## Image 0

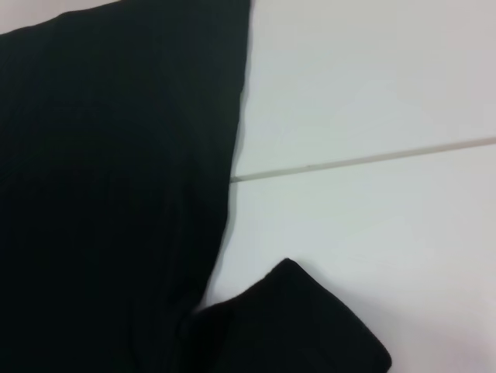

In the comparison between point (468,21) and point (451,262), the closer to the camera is point (451,262).
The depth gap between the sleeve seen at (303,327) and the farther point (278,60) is six inches.
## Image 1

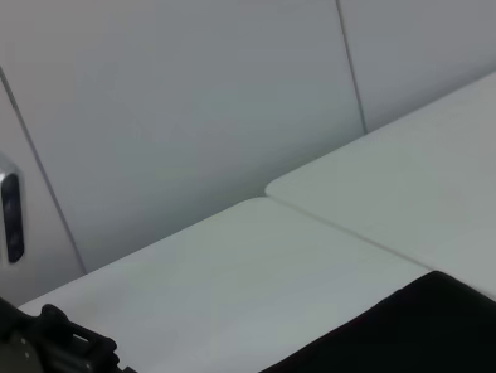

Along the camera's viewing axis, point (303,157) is thirty-seven inches out.
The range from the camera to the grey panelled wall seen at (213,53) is thirty-four inches.
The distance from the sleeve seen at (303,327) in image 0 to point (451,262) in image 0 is three inches.
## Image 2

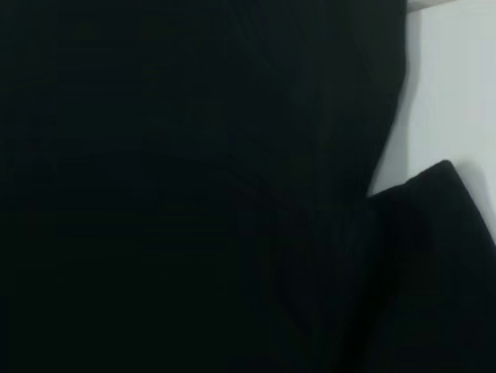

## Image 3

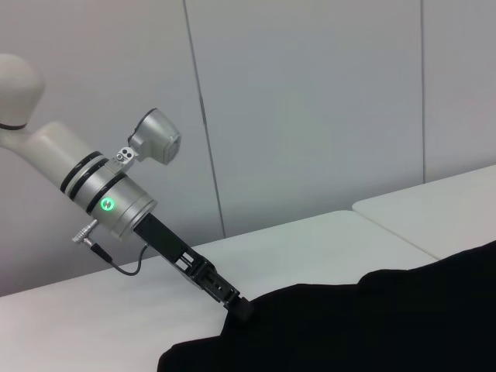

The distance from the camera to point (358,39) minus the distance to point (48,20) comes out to four inches.
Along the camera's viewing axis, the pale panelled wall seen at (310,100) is thirty-one inches out.
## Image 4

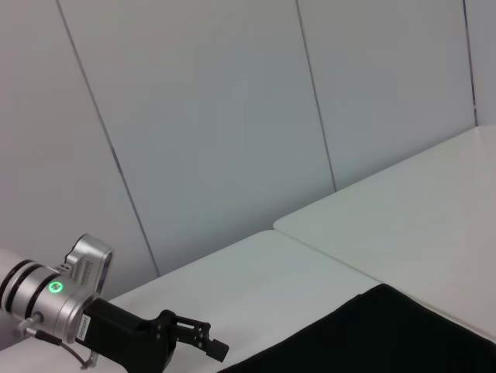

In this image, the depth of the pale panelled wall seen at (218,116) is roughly thirty-three inches.
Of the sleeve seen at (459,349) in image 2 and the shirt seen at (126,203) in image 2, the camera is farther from the shirt.
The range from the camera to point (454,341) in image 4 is nineteen inches.
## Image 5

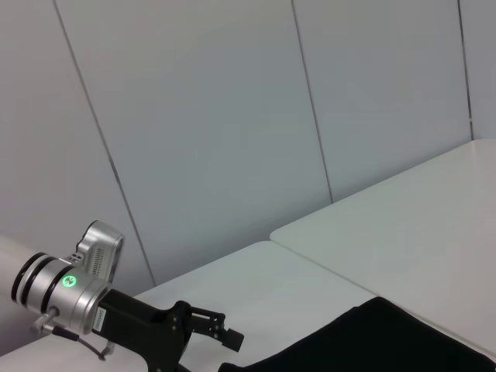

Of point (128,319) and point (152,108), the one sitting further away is point (152,108).
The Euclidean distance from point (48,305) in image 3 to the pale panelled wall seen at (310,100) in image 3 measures twenty inches.
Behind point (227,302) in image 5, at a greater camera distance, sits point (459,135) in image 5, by fourteen inches.
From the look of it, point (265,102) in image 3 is thirty inches from the camera.
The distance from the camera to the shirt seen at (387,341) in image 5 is twenty inches.
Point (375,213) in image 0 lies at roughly eleven inches from the camera.
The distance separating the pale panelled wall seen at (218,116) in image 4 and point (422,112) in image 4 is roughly eighteen inches.
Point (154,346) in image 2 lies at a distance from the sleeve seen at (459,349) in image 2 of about five inches.
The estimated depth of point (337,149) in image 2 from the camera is thirteen inches.
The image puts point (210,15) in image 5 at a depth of thirty-one inches.
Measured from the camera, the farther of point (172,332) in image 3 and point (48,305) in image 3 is point (48,305) in image 3.
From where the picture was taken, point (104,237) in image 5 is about twenty-one inches away.
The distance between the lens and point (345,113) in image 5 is thirty-six inches.
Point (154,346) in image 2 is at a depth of thirteen inches.
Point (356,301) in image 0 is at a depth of ten inches.
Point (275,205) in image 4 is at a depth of thirty-six inches.
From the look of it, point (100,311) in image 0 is twelve inches from the camera.
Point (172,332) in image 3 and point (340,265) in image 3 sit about nine inches from each other.
